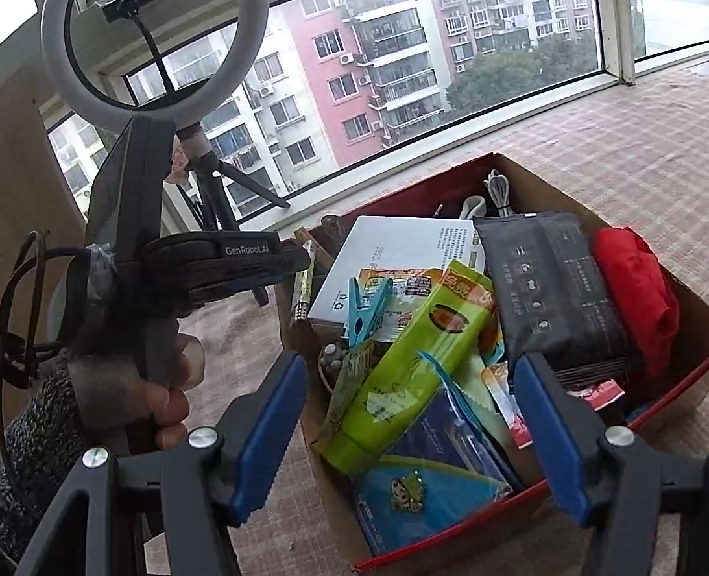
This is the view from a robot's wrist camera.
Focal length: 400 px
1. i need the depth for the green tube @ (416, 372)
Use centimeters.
23.4 cm.
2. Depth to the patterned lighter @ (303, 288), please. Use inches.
12.0 in.
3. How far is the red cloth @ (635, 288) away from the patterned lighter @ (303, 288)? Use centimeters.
22.9 cm.
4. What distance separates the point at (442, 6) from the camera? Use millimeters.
497 mm.
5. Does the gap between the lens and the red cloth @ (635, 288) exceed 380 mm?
No.
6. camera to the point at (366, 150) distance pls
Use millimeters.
611 mm.
